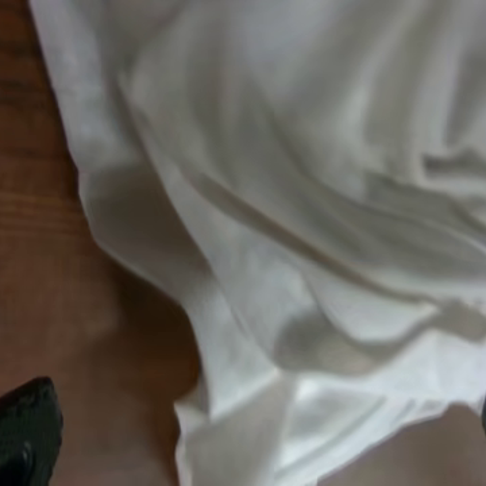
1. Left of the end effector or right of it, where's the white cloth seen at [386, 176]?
Going by the photo, right.
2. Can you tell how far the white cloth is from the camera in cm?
Estimated at 13 centimeters.
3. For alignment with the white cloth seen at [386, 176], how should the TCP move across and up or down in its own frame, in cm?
It's 3 centimeters to the right and 3 centimeters up.
